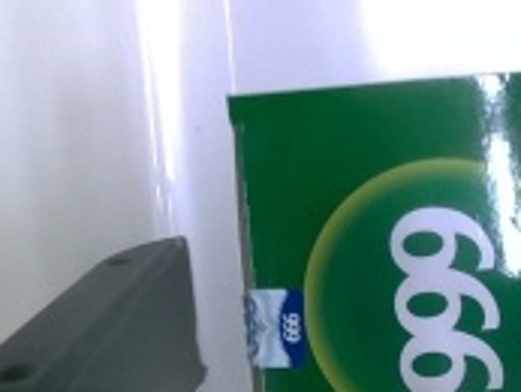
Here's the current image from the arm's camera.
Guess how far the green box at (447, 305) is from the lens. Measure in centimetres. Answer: approx. 11.9 centimetres
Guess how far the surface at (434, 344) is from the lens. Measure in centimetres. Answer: approx. 12.0 centimetres
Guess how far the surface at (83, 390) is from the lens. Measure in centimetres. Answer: approx. 7.3 centimetres
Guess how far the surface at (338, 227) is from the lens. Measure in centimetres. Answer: approx. 12.5 centimetres
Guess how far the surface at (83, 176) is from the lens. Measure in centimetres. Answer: approx. 22.5 centimetres
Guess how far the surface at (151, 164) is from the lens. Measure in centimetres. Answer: approx. 21.9 centimetres
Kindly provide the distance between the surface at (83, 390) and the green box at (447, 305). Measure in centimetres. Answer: approx. 7.1 centimetres
